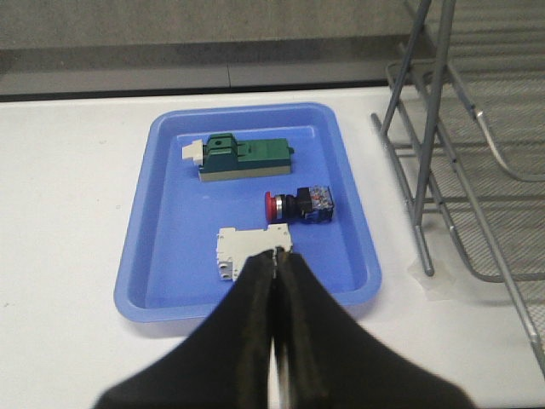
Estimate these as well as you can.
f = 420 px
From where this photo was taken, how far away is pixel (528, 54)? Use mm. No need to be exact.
443 mm

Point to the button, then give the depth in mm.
(296, 205), 475 mm

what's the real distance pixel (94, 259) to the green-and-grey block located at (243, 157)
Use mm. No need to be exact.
208 mm

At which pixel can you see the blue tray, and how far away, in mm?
(153, 255), 462 mm

